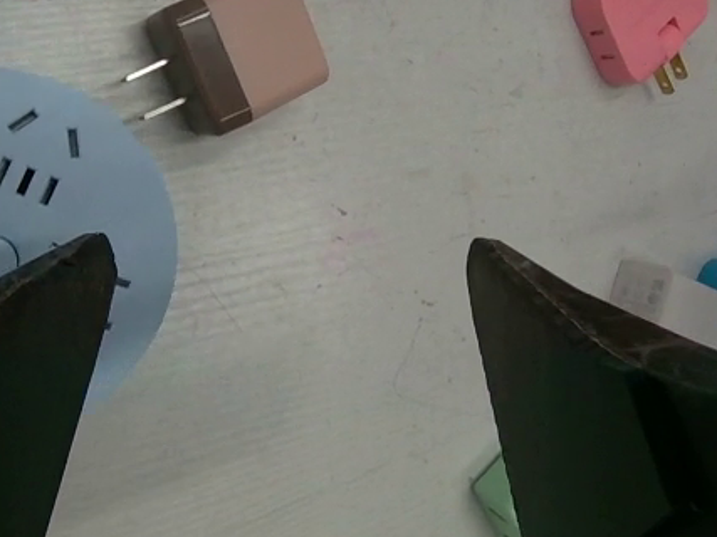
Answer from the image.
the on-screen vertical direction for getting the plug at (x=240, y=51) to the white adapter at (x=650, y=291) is down
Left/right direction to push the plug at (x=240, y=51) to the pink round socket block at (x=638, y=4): right.
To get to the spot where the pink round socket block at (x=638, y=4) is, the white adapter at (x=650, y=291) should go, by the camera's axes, 12 mm to the left, 130 mm up and 14 mm back.
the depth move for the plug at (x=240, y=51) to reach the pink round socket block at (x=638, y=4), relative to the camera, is farther
